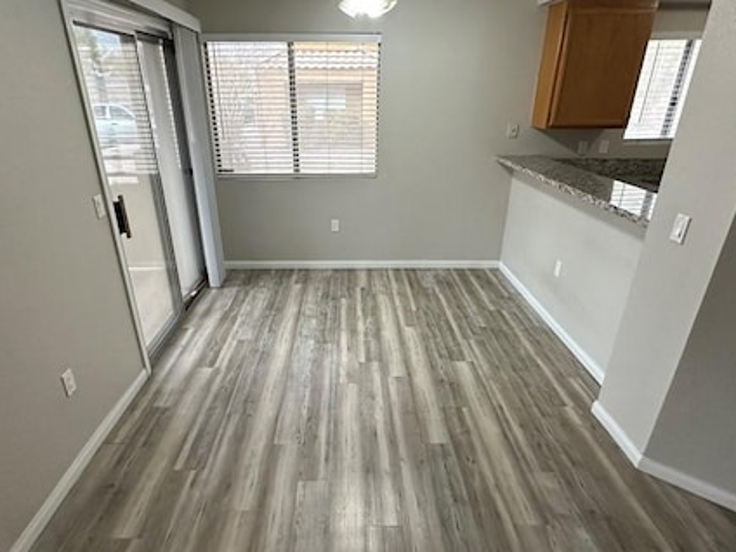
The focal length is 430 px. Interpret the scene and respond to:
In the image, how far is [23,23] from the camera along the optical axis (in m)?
1.58

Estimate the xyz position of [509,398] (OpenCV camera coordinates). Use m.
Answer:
(0.80, 0.71, 2.48)

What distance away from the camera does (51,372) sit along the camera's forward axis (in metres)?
1.67

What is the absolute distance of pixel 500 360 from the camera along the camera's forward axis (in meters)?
2.86

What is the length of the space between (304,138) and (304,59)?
618mm

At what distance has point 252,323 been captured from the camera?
10.7ft

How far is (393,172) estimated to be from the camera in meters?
3.99

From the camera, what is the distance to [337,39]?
3.58 m

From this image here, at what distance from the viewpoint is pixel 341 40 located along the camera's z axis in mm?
3587

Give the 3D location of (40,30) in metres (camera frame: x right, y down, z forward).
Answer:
(-1.32, -0.98, 1.68)

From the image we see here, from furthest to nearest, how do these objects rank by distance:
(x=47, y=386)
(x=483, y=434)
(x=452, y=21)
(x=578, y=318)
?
(x=452, y=21) → (x=578, y=318) → (x=483, y=434) → (x=47, y=386)

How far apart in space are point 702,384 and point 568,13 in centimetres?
283

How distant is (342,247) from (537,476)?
110 inches

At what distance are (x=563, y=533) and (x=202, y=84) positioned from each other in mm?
3739

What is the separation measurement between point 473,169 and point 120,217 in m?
2.97

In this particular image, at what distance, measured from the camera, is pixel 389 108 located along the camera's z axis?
3.78m

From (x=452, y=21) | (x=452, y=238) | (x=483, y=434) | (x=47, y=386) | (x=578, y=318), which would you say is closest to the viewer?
(x=47, y=386)

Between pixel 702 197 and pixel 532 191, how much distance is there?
82.4 inches

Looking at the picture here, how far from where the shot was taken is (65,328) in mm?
1772

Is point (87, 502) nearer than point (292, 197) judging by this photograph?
Yes

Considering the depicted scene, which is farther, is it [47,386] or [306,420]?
[306,420]

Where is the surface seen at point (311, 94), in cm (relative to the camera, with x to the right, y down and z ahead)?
(-50, -156, 373)

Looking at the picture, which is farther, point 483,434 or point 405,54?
point 405,54
